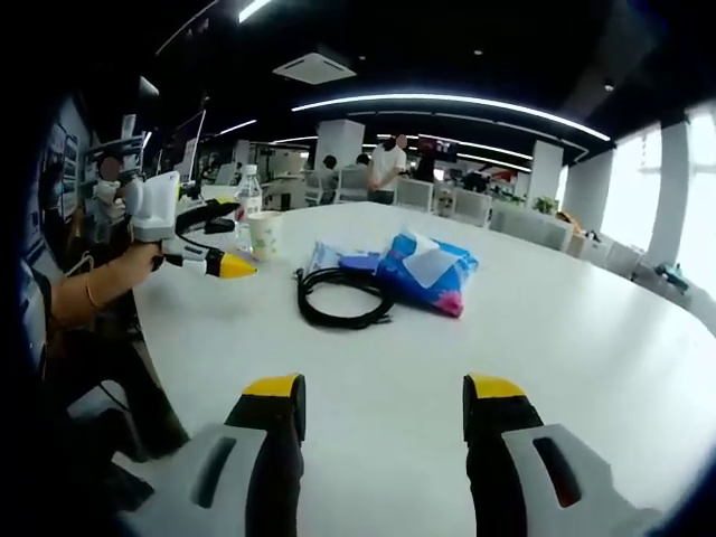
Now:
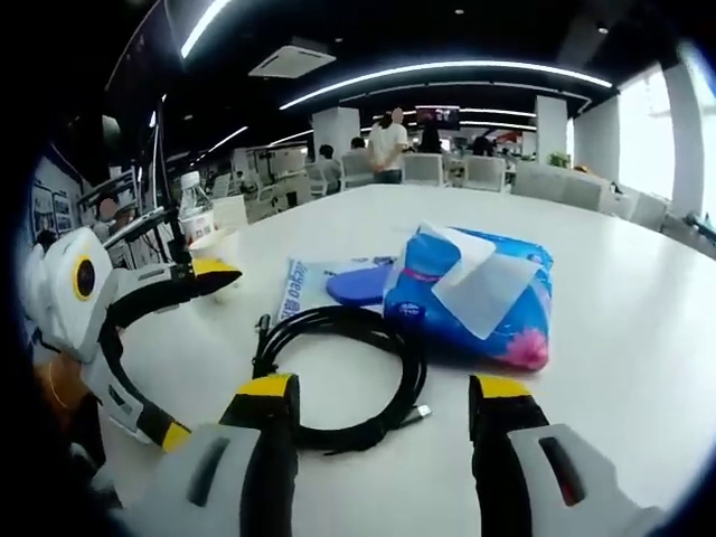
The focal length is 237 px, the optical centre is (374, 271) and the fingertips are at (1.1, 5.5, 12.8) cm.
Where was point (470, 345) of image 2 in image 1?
[419, 291]
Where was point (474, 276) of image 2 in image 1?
[424, 257]
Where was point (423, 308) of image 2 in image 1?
[397, 270]
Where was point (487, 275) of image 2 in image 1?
[431, 257]
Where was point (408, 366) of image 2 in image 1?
[385, 301]
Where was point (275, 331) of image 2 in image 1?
[310, 276]
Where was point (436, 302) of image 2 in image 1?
[404, 268]
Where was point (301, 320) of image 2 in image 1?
[325, 273]
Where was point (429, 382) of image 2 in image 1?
[394, 309]
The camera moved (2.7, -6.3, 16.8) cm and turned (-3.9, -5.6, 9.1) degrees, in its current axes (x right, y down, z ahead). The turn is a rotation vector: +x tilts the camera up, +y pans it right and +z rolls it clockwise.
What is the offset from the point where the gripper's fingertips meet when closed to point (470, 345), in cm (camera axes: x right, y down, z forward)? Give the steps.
In image 1: (419, 291)
Lens distortion: too large to triangulate
Estimated depth ≈ 16.9 cm
Right of the camera ≈ 7.5 cm
Down from the camera ≈ 5.8 cm
Offset = (right, down, depth) − fingertips = (7.5, 5.8, 16.9) − (1.1, 5.5, 12.8) = (6.4, 0.3, 4.1) cm
If I closed now, would that point be between the fingertips? no
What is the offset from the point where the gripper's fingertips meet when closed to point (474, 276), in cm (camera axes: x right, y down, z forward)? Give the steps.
In image 1: (424, 257)
Lens distortion: small
With the camera's turn undone = (424, 257) rotated by (3.9, 5.6, -9.1) degrees = (445, 230)
Parallax in y = 230 − 276 = -46 px
Pixels from centre = 230 − 271 = -41 px
Depth = (focal length × move down − pixels from centre × move ahead) / parallax = (237 × (-6.3) − (-41) × 16.8) / (-46) = (-1493.1 − (-688.8)) / (-46) = -804.3 / (-46) = 17.5 cm
Right of the camera ≈ 7.9 cm
Down from the camera ≈ 0.4 cm
Offset = (right, down, depth) − fingertips = (7.9, 0.4, 17.5) − (1.1, 5.5, 12.8) = (6.8, -5.1, 4.7) cm
If I closed now, would that point be between the fingertips? no
